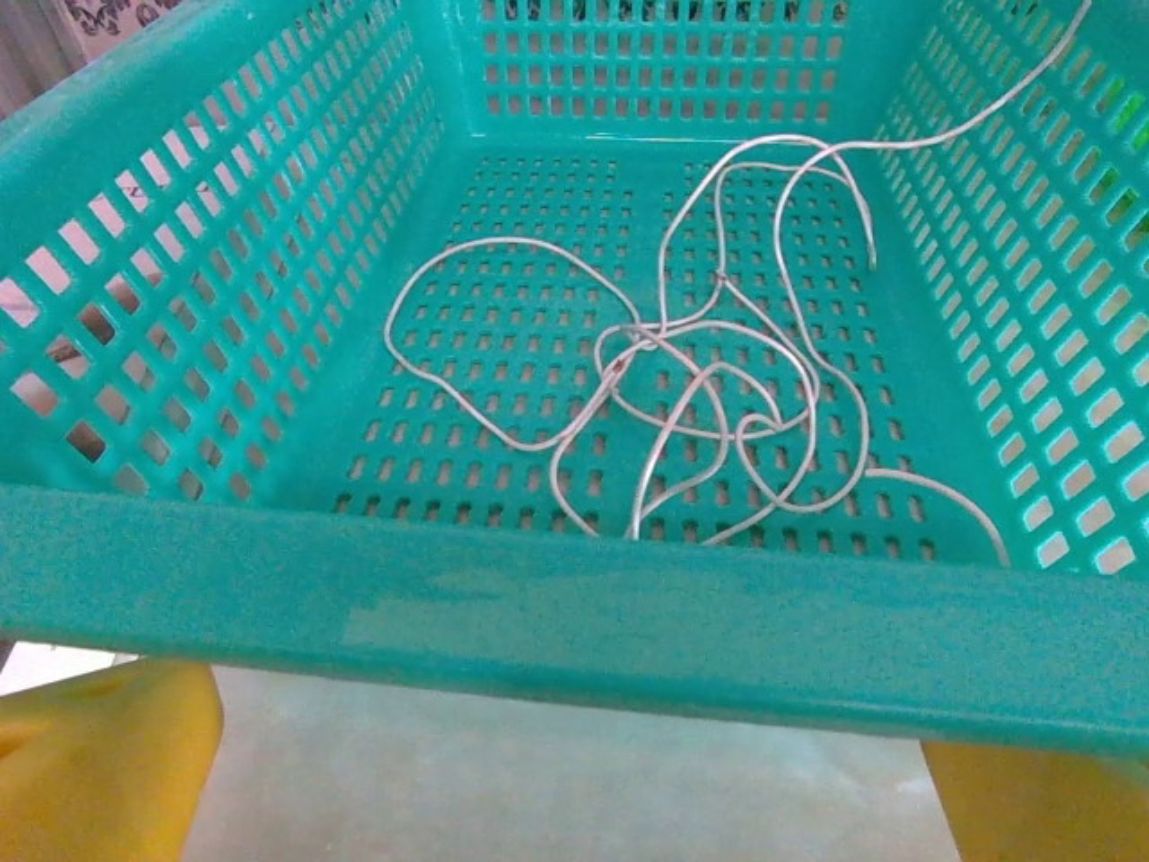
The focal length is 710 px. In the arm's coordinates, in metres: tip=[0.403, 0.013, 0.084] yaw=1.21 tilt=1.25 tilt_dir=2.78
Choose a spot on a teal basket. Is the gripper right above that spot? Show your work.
Teal basket: pixel (541, 620)
Going straight down, the gripper lands at: (568, 694)
Gap right in the picture ≈ -0.003 m
Gap up in the picture ≈ -0.007 m (measured parallel to the ground, though from here the point appears above the landing spot)
Picture right, in the arm's axes = (cos(yaw), sin(yaw)) = (cos(1.21), sin(1.21)) = (0.353, 0.936)
Picture up, in the arm's axes = (-sin(yaw), cos(yaw)) = (-0.936, 0.353)
Move = gap right * picture right + gap up * picture up = -0.003 * (0.353, 0.936) + (-0.007) * (-0.936, 0.353) = (0.005, -0.005) m
New position = tip + move = (0.403, 0.013) + (0.005, -0.005) = (0.408, 0.008) m
Distance to move = sqrt(0.005^2 + (-0.005)^2) = 0.007 m
Lined up (within 0.02 m)? 0.007 < 0.02, so yes
